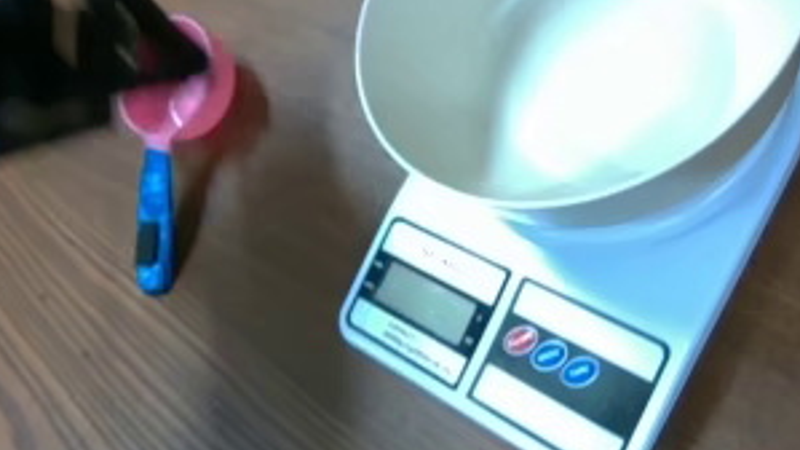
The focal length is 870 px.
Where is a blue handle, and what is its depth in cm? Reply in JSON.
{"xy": [159, 164], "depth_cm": 50.1}
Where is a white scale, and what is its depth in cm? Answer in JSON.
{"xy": [544, 325], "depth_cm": 34.7}
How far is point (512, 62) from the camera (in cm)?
38.2
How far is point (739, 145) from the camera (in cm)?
27.5
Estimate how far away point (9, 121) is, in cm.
38.1
